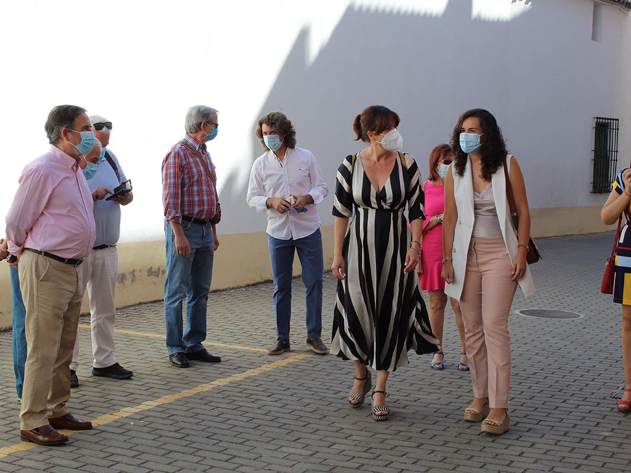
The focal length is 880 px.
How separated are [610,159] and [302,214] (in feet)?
55.3

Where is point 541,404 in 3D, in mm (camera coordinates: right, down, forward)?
(1496, 1114, 5860)

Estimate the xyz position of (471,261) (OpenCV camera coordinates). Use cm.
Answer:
(95, 15, 536)

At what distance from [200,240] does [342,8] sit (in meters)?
6.96

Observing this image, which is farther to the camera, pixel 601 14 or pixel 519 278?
pixel 601 14

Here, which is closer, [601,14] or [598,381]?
[598,381]

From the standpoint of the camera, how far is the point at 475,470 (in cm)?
457

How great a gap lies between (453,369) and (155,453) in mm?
2855

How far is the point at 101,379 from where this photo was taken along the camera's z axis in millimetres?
6421

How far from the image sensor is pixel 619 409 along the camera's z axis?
18.7 ft

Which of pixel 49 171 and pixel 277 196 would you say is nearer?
pixel 49 171

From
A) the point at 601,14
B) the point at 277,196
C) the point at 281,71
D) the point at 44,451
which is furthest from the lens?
the point at 601,14

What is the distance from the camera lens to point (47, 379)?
16.1 ft

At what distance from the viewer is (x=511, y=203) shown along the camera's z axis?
5.26 meters

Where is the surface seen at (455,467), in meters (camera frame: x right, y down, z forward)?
(0.73, 1.21, 4.62)

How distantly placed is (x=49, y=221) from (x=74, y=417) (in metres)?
1.30

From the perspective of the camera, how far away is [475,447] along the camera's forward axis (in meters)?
4.97

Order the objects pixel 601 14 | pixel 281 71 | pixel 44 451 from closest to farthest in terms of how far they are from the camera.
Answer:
1. pixel 44 451
2. pixel 281 71
3. pixel 601 14

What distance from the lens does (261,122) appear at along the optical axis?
7.39 m

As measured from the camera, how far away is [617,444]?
503 cm

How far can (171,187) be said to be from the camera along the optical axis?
668 centimetres

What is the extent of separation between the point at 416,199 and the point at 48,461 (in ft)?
8.96

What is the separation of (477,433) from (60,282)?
8.44 feet
